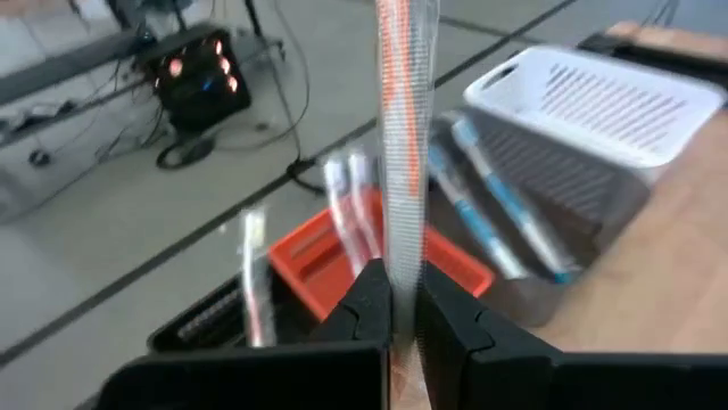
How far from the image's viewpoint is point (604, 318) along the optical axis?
290 millimetres

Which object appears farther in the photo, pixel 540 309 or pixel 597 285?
pixel 597 285

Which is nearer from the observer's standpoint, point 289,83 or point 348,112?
point 348,112

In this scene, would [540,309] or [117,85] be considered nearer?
[540,309]

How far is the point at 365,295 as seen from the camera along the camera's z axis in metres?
0.08

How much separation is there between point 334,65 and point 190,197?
1381 millimetres

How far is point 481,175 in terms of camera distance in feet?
1.18

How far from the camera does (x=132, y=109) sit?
2.58 m

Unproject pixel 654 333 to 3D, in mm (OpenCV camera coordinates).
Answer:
(219, 95, 277)

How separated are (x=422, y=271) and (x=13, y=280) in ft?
7.27

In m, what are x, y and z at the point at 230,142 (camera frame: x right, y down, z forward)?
(-0.783, -0.377, 2.103)

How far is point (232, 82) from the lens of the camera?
228.9 centimetres

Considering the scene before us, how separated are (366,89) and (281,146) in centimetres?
67.7

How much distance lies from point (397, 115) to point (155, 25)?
2.86 metres

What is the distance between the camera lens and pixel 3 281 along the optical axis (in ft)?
5.31

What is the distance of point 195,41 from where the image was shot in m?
2.05

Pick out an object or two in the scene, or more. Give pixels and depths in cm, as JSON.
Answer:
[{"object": "red handle", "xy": [400, 149], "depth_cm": 8.7}]

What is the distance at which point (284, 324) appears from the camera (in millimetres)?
318
